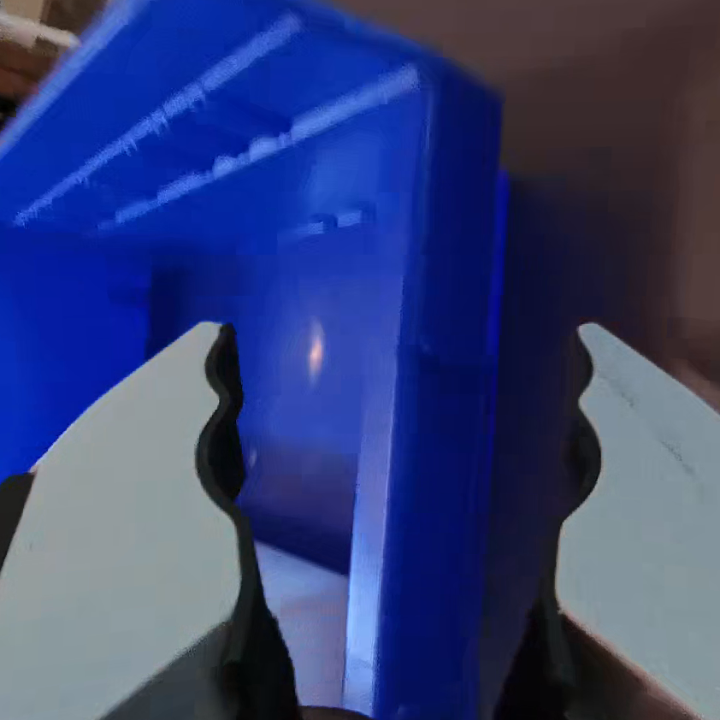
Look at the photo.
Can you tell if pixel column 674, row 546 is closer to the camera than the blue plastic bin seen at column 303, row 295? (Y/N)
Y

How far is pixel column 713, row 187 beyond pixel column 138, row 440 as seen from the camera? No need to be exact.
Roughly 5 centimeters

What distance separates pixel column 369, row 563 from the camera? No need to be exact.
Roughly 14 centimeters

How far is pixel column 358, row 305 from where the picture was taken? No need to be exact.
Roughly 24 centimeters

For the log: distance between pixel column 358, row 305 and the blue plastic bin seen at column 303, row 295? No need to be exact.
Roughly 4 centimeters

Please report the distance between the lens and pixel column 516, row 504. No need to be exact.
Roughly 18 centimeters

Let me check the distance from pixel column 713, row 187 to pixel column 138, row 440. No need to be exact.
Roughly 13 centimeters

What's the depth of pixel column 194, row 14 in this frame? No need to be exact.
Roughly 16 centimeters

